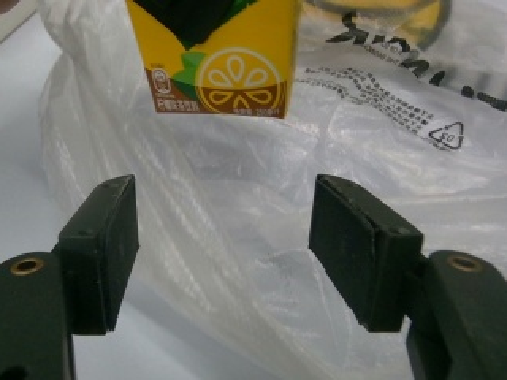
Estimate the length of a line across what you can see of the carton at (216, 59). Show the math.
Actual size ≈ 6.2 cm
Opposite edges: (141, 59), (293, 59)
Apparent size = 293 − 141 = 152 px
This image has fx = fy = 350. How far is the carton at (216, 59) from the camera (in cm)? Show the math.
Distance = focal length × actual size ÷ apparent size = 350 × 6.2 ÷ 152 = 14.3 cm
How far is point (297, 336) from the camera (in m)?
0.148
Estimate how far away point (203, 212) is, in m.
0.191
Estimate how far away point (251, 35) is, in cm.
12.7
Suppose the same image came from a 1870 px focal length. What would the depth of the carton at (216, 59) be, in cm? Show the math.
Distance = focal length × actual size ÷ apparent size = 1870 × 6.2 ÷ 152 = 76.3 cm
